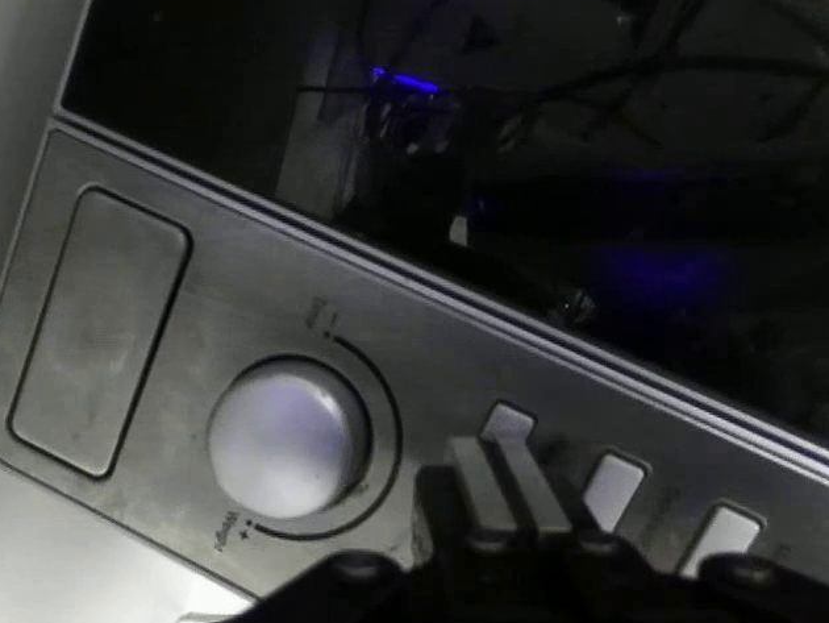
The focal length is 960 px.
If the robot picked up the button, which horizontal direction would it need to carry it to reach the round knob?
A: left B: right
A
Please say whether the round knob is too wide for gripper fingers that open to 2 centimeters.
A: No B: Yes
B
